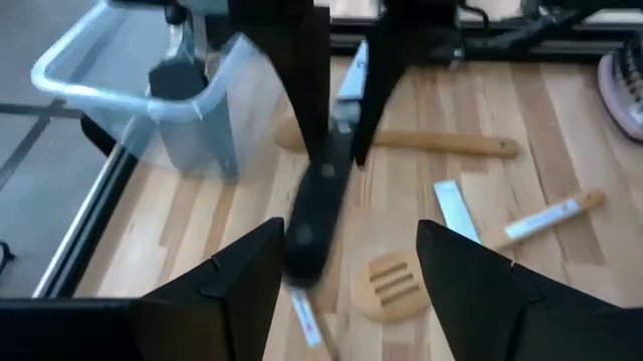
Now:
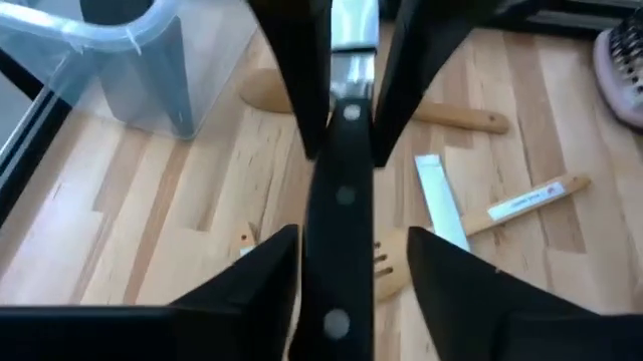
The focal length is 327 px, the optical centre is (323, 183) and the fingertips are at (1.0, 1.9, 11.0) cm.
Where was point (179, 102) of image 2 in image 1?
[226, 150]
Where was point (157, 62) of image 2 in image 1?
[211, 122]
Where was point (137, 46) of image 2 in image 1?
[199, 115]
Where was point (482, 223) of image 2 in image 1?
[500, 241]
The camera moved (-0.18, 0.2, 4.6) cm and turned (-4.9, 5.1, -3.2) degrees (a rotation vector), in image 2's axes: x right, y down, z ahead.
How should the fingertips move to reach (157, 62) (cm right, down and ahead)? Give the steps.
In image 1: (211, 122)
Lens distortion: small, but there's too little parallax to triangulate reliably
Depth by eye: about 23.9 cm
Right of the camera: about -12.3 cm
Down from the camera: about -9.0 cm
From the fingertips = (right, down, depth) - fingertips = (-12.3, -9.0, 23.9) - (1.0, 1.9, 11.0) = (-13.3, -10.9, 12.9) cm
If I closed now, would that point be between the fingertips? no
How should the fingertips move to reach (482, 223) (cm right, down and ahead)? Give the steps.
In image 1: (500, 241)
Lens distortion: small
Without the rotation = (500, 241) rotated by (4.9, -5.1, 3.2) degrees = (460, 219)
Disparity in x = 460 - 482 = -22 px
Pixels from centre = 460 - 323 = 137 px
Depth = (focal length * move right - pixels from centre * move ahead) / disparity = (327 * (-0.18) - 137 * 4.6) / (-22) = (-58.86 - 630.2) / (-22) = -689.06 / (-22) = 31.3 cm
Right of the camera: about 15.4 cm
Down from the camera: about 3.8 cm
From the fingertips = (right, down, depth) - fingertips = (15.4, 3.8, 31.3) - (1.0, 1.9, 11.0) = (14.4, 1.9, 20.3) cm
If I closed now, would that point be between the fingertips? no
